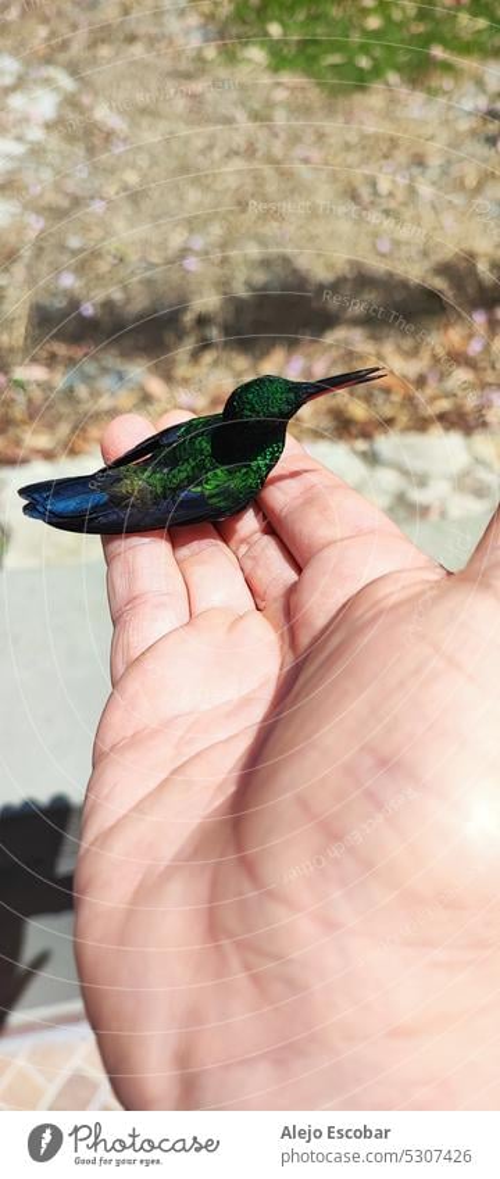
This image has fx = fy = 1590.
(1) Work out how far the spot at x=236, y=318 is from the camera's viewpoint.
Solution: 61.2 cm.
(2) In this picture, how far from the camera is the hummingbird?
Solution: 42.0 cm.
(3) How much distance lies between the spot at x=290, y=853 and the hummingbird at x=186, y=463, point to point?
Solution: 12.1 cm.
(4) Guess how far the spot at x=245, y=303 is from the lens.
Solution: 61.5 cm.
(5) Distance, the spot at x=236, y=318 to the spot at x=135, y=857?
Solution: 29.1 cm.
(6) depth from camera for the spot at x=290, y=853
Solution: 34.5 cm.
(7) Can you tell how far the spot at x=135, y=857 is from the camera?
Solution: 37.5 cm.
